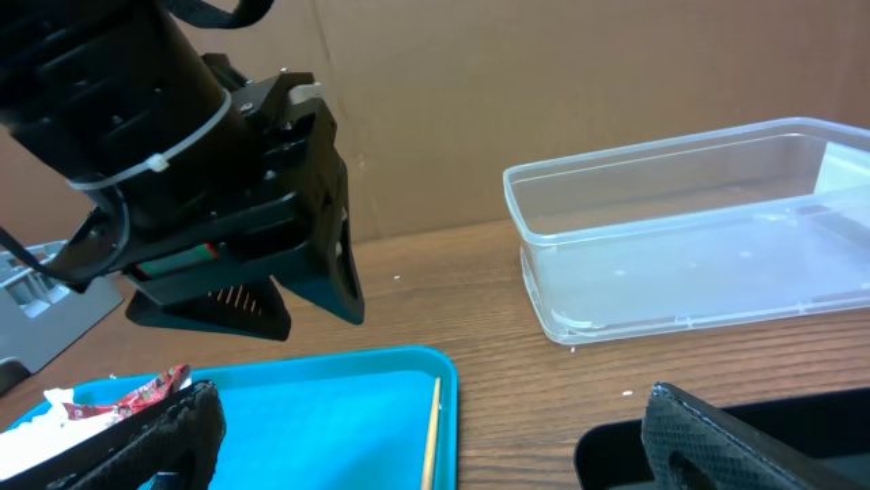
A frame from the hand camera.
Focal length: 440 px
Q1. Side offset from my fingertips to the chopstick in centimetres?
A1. 0.3 centimetres to the right

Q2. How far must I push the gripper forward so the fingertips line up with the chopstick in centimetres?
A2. 19.6 centimetres

